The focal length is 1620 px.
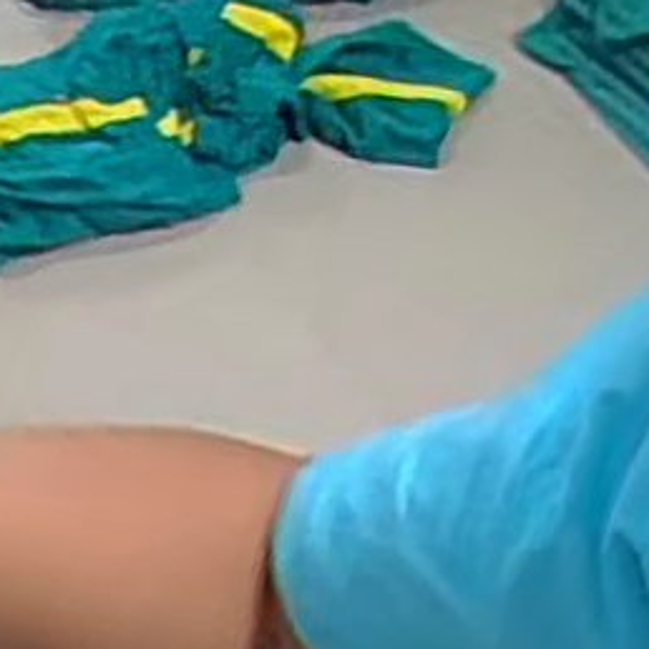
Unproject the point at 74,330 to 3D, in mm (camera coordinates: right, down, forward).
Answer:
(-261, 7, 1695)

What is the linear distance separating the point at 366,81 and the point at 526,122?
18.4 cm

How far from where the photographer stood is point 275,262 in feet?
5.716

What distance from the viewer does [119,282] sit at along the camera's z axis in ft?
5.630

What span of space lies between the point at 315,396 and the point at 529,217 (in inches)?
11.88

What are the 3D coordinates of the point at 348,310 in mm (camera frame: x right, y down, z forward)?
(26, -14, 1759)

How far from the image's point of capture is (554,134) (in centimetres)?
174.4

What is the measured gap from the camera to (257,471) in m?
0.498

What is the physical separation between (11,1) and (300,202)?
533 millimetres

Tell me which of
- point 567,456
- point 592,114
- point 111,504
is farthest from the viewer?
point 592,114

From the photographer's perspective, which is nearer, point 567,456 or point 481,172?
point 567,456

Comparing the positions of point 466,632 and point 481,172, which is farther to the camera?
point 481,172

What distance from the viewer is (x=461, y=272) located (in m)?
1.766

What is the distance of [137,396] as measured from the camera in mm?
1755

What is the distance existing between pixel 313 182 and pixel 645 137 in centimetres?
35.3

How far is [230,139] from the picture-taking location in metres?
1.779

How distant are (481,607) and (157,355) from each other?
1.341 m

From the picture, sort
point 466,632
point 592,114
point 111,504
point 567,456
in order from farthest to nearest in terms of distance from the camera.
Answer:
point 592,114
point 111,504
point 466,632
point 567,456

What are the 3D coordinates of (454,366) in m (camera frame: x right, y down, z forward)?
(0.144, 0.047, 1.803)

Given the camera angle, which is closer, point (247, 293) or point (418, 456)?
point (418, 456)

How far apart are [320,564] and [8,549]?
0.285 ft

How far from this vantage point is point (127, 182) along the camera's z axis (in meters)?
1.722

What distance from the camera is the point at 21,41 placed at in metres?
2.115
